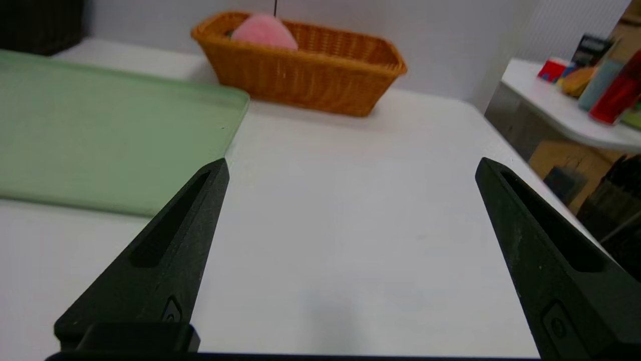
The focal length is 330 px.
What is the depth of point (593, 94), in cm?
72.2
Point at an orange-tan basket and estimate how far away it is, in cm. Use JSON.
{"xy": [330, 76], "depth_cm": 43.5}
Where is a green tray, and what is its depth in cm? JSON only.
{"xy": [112, 133], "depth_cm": 34.1}
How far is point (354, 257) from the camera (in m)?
0.264
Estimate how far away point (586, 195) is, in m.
1.428
